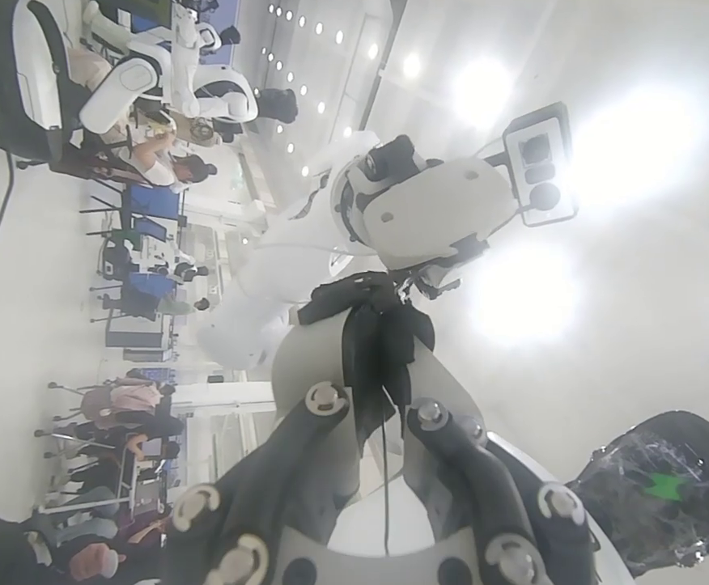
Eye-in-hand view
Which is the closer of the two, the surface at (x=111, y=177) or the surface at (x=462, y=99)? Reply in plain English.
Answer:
Between the surface at (x=111, y=177) and the surface at (x=462, y=99), the one closer to the camera is the surface at (x=111, y=177).
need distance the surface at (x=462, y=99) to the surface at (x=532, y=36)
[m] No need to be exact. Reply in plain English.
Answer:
A string stretched from the surface at (x=462, y=99) to the surface at (x=532, y=36) would measure 1.0 m.
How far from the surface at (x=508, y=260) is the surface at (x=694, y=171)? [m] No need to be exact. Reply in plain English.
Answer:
In the real scene, the surface at (x=694, y=171) and the surface at (x=508, y=260) are separated by 1.8 m, point to point.
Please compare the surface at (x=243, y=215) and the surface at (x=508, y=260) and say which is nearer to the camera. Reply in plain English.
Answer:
The nearer to the camera, of the surface at (x=243, y=215) and the surface at (x=508, y=260), is the surface at (x=508, y=260).
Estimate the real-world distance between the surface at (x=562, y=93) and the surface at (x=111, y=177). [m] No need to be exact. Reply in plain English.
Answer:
The distance separating the surface at (x=562, y=93) and the surface at (x=111, y=177) is roughly 4.4 m.
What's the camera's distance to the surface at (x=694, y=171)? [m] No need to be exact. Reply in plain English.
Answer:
Measured from the camera, the surface at (x=694, y=171) is 3.1 m away.
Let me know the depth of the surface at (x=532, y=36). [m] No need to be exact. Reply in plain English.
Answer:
In camera coordinates, the surface at (x=532, y=36) has a depth of 4.2 m.
